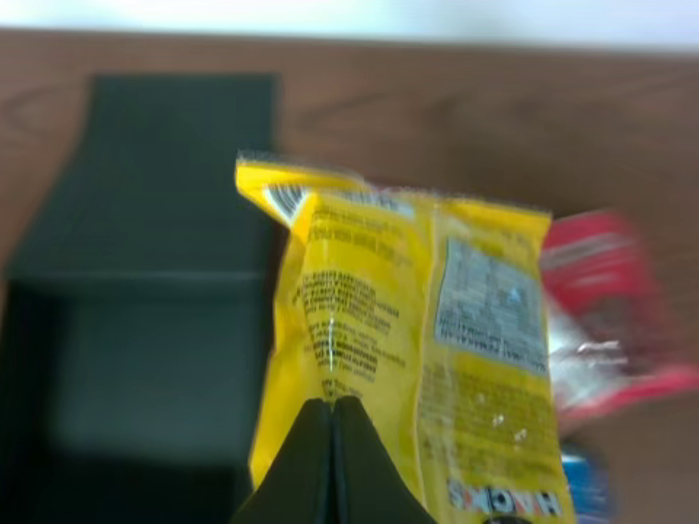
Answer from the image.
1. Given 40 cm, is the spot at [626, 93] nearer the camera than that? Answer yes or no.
no
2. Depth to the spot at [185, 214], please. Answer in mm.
~384 mm
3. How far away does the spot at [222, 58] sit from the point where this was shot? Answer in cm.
~48.9 cm
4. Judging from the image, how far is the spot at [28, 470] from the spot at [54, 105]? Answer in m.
~0.347 m
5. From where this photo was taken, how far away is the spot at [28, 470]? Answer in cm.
~34.9 cm
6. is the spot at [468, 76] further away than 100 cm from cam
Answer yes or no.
no
